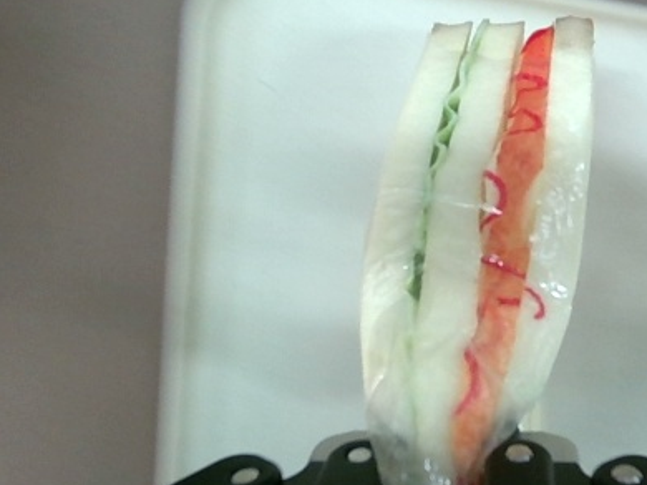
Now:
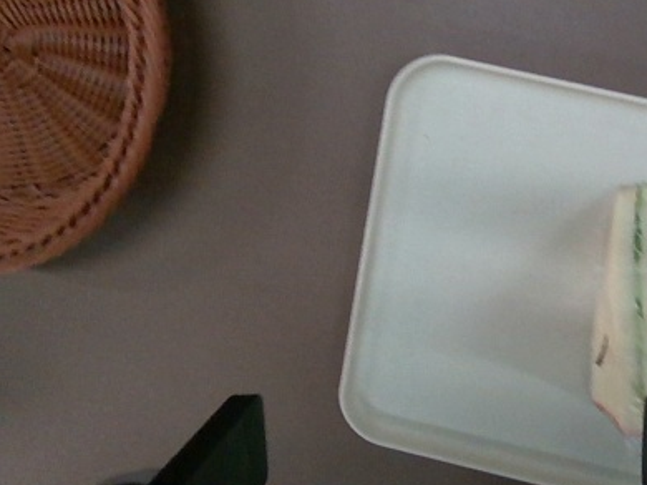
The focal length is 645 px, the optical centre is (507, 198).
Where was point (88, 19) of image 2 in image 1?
out of view
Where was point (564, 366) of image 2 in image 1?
hidden
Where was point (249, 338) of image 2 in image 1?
[18, 423]
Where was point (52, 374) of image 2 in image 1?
out of view
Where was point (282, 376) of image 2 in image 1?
[78, 477]
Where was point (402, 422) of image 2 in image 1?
out of view
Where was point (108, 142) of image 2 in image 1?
out of view
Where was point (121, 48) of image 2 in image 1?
out of view
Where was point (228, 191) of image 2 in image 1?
out of view
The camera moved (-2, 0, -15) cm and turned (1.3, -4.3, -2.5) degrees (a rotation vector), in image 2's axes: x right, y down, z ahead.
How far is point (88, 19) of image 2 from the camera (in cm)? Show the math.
In image 1: out of view, so can't triangulate
Depth by eye: about 40.2 cm
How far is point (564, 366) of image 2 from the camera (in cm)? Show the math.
In image 1: hidden, so can't triangulate
Depth by eye: about 42.7 cm
